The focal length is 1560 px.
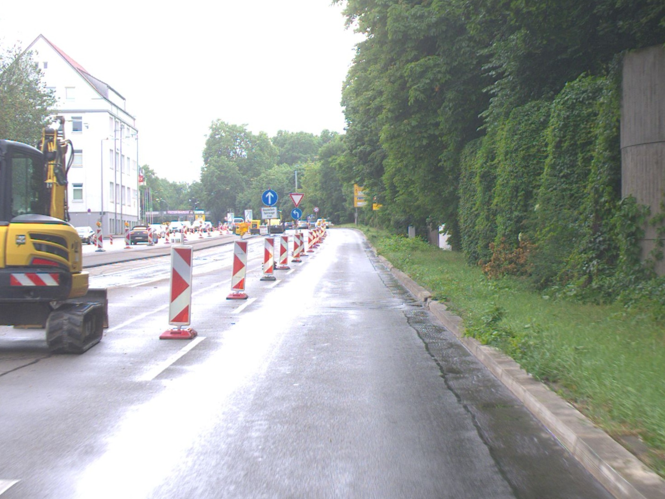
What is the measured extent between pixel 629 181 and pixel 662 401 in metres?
16.4

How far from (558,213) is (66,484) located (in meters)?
22.1

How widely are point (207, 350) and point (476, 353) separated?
10.7ft

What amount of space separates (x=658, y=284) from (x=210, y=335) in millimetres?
7208

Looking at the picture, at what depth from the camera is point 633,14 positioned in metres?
40.9

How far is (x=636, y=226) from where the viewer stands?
975 inches

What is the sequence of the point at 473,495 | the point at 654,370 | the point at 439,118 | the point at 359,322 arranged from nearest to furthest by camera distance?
the point at 473,495 → the point at 654,370 → the point at 359,322 → the point at 439,118

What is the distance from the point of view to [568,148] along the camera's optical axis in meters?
32.4

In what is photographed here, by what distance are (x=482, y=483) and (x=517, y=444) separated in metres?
1.77

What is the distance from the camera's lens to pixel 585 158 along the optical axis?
31.9m

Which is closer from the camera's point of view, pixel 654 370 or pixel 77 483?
pixel 77 483

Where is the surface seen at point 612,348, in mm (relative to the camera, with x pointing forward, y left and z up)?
(14846, -2671, -940)

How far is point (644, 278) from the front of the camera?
24522 millimetres

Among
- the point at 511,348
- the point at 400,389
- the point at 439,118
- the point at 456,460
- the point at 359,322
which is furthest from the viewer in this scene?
the point at 439,118

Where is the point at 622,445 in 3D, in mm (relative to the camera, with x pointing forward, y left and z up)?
(10054, -1872, -1256)

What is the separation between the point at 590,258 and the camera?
88.5 ft

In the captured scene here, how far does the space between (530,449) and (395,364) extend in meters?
6.48

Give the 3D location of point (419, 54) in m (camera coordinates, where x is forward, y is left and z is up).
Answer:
(51.86, -2.88, 6.45)

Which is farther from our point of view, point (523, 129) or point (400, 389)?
point (523, 129)

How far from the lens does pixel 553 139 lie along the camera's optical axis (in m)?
36.4

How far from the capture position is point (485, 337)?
64.0ft

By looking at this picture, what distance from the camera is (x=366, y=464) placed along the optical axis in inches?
396

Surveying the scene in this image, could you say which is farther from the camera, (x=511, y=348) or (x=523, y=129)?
(x=523, y=129)
